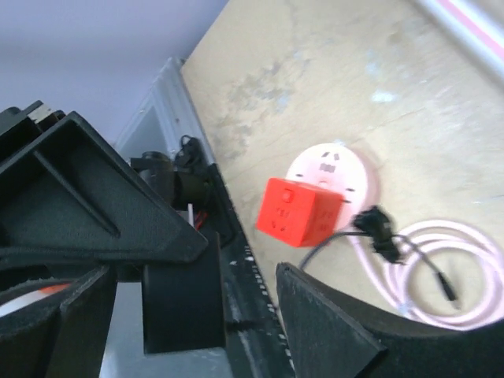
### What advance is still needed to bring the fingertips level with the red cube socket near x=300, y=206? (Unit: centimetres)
~14.0 cm

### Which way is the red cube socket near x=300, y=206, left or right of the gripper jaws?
right

